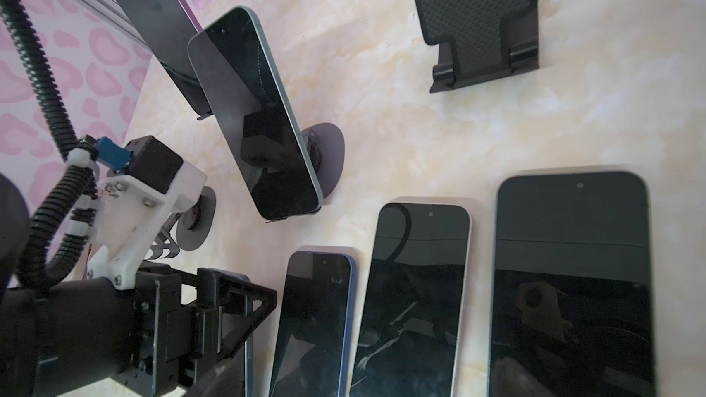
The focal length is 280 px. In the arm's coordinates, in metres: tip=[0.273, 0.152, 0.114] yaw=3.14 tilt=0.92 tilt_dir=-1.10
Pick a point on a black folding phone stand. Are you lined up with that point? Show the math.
Black folding phone stand: at (477, 5)
Spot straight below the gripper: (441, 347)
Offset right in the picture ≈ 0.054 m
Offset up in the picture ≈ 0.185 m
Picture right, in the arm's axes = (cos(yaw), sin(yaw)) = (cos(3.14), sin(3.14)) = (-1.000, 0.002)
Picture up, in the arm's axes = (-sin(yaw), cos(yaw)) = (-0.002, -1.000)
Move = offset right * picture right + offset up * picture up = 0.054 * (-1.000, 0.002) + 0.185 * (-0.002, -1.000) = (-0.054, -0.185) m
Goal = tip + move = (0.273, 0.152) + (-0.054, -0.185) = (0.219, -0.033) m
Length of the move = sqrt((-0.054)^2 + (-0.185)^2) = 0.193 m
Lined up (within 0.02 m)? 0.193 >= 0.02, so no
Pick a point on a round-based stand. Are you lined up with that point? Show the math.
Round-based stand: at (323, 136)
Spot straight below the gripper: (441, 347)
Offset right in the picture ≈ -0.104 m
Offset up in the picture ≈ 0.181 m
Picture right, in the arm's axes = (cos(yaw), sin(yaw)) = (cos(3.14), sin(3.14)) = (-1.000, 0.002)
Picture up, in the arm's axes = (-sin(yaw), cos(yaw)) = (-0.002, -1.000)
Move = offset right * picture right + offset up * picture up = -0.104 * (-1.000, 0.002) + 0.181 * (-0.002, -1.000) = (0.104, -0.181) m
Goal = tip + move = (0.273, 0.152) + (0.104, -0.181) = (0.377, -0.029) m
Length of the move = sqrt(0.104^2 + (-0.181)^2) = 0.209 m
Lined up (within 0.02 m)? 0.209 >= 0.02, so no
